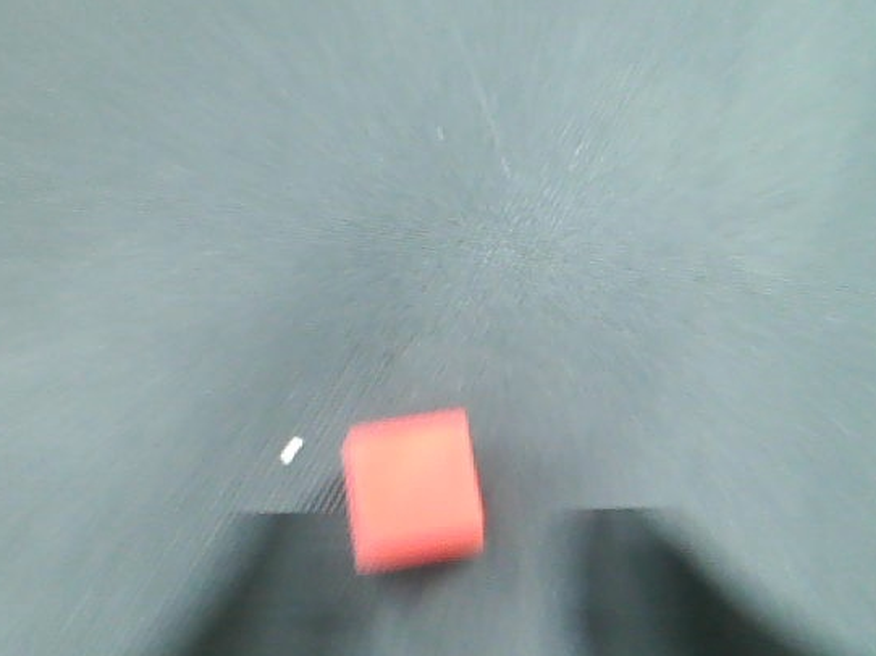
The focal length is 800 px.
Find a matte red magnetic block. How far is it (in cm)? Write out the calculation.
Position in the image: (412, 490)
Endpoints: (346, 502), (480, 481)
Apparent size = √((480 - 346)² + (502 - 481)²) = 136 px
Actual size ≈ 3.9 cm
Depth = focal length · actual size / apparent size = 800 · 3.9 / 136 = 22.9 cm
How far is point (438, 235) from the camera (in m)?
0.300
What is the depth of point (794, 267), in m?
0.296
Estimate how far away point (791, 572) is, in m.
0.255
